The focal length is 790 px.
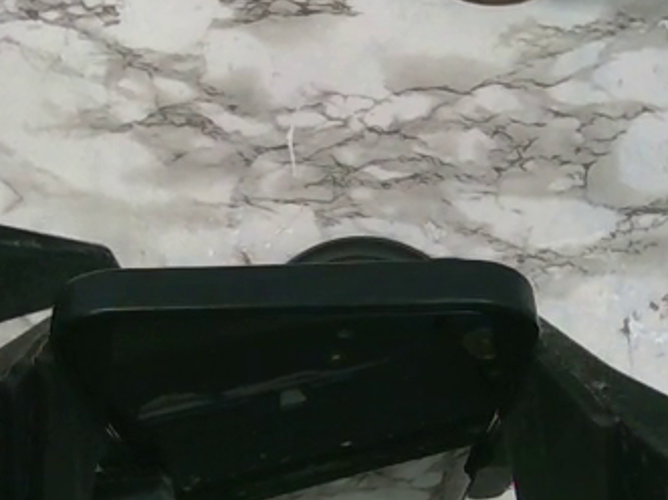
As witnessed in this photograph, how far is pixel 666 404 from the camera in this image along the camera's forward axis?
9.5 centimetres

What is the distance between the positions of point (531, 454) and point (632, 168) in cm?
28.7

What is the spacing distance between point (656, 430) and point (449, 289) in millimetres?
32

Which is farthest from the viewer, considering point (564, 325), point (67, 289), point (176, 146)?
point (176, 146)

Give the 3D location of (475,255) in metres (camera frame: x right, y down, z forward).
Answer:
(0.067, 0.002, 0.377)

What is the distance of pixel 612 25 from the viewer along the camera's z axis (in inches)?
15.12

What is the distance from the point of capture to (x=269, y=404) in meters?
0.13

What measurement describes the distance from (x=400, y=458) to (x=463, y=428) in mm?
18

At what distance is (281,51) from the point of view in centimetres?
39.6

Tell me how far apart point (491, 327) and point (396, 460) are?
0.06 m

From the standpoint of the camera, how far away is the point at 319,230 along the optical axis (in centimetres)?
38.4

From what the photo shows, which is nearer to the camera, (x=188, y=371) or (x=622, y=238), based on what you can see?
(x=188, y=371)

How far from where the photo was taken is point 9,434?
0.10 metres

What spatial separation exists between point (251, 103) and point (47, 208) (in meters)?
0.12

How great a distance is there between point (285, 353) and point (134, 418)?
1.35 inches

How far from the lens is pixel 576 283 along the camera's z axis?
37.2cm

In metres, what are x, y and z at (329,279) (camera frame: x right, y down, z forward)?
(-0.001, 0.004, 0.108)

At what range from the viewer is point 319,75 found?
0.39 m

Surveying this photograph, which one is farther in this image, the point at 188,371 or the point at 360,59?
the point at 360,59

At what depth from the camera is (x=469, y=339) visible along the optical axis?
0.12 metres

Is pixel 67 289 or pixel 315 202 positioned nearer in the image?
pixel 67 289

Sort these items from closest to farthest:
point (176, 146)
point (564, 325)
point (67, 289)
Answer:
point (67, 289)
point (564, 325)
point (176, 146)

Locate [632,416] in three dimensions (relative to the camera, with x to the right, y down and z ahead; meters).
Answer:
(0.034, 0.019, 0.090)
